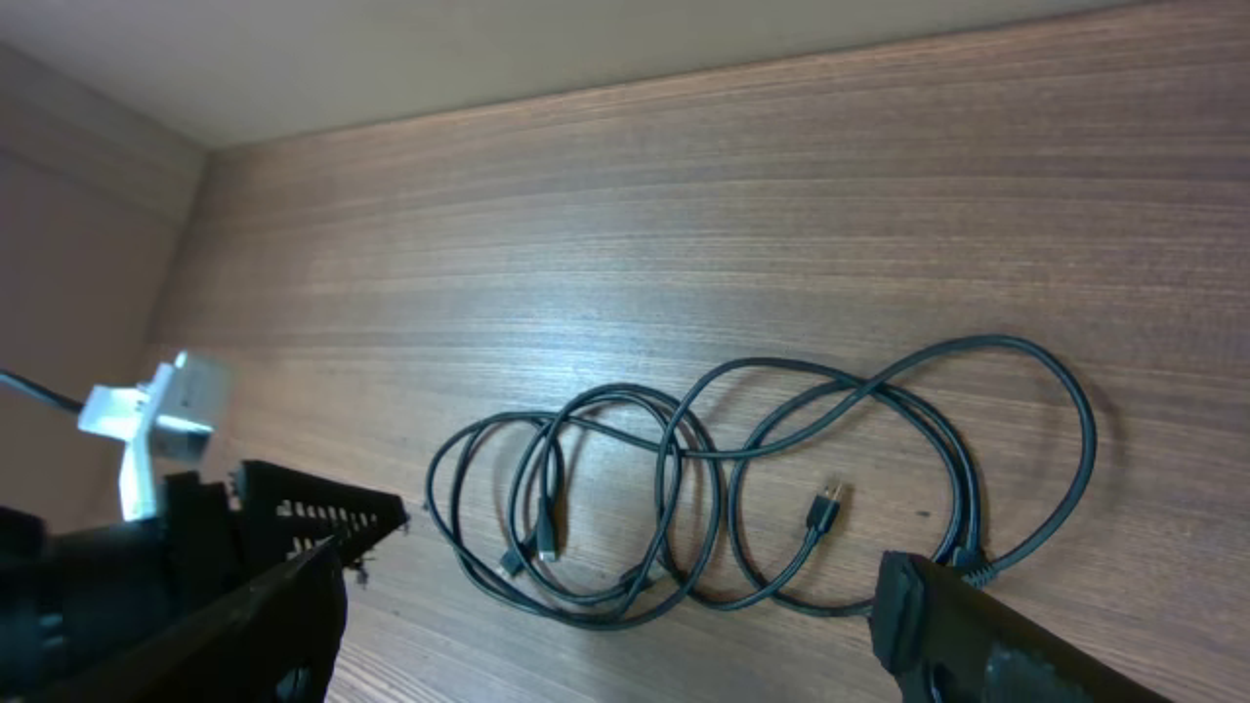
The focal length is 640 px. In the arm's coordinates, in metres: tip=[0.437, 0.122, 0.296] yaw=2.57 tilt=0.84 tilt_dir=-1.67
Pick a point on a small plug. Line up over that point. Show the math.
Small plug: at (827, 504)
Where the gripper would land: (866, 556)
Error right in the image ~ -0.018 m
Error up in the image ~ 0.029 m
Image right, in the arm's axes = (cos(yaw), sin(yaw)) = (cos(2.57), sin(2.57)) = (-0.841, 0.541)
Image up, in the arm's axes = (-sin(yaw), cos(yaw)) = (-0.541, -0.841)
Move = error right * image right + error up * image up = -0.018 * (-0.841, 0.541) + 0.029 * (-0.541, -0.841) = (-0.001, -0.034) m
Target = tip + move = (0.437, 0.122) + (-0.001, -0.034) = (0.436, 0.088) m
Distance to move = sqrt((-0.001)**2 + (-0.034)**2) = 0.034 m
Lined up to begin with (within 0.02 m)? 0.034 >= 0.02, so no
